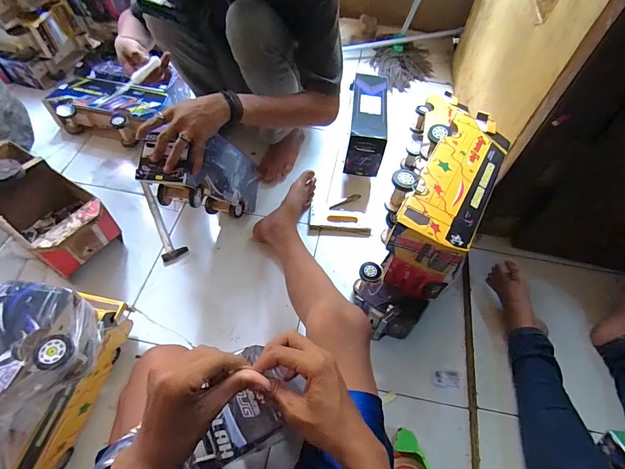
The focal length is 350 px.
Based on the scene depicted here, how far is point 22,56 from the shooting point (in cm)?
115.7

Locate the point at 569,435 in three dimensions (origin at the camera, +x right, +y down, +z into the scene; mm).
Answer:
(454, 356, 611)

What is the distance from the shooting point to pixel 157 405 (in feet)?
1.023

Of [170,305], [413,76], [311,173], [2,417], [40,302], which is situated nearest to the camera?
[2,417]

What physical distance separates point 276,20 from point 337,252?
55.8cm

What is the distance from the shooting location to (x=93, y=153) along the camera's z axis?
3.602 feet

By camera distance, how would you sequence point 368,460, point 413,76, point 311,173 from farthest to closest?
point 413,76 → point 311,173 → point 368,460

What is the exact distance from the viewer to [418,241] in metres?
0.618

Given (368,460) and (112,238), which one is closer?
(368,460)

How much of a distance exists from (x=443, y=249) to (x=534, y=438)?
41.3 centimetres

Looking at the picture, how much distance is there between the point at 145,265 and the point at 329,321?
0.571 metres

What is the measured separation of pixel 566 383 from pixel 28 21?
1.763 meters

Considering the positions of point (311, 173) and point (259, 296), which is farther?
point (311, 173)

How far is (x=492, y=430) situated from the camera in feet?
2.288

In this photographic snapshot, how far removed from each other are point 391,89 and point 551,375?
109.0 cm

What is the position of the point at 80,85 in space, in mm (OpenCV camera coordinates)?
(-716, -460, 1108)

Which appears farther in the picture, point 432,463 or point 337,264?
point 337,264

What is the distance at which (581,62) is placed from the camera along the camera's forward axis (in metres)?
0.582

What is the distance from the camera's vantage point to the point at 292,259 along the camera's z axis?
78.4cm

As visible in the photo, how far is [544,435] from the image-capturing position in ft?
2.094

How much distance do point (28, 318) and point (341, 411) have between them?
50.0cm

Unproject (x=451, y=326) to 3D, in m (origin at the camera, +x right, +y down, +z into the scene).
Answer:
(0.327, 0.215, 0.819)

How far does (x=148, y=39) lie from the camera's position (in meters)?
0.866
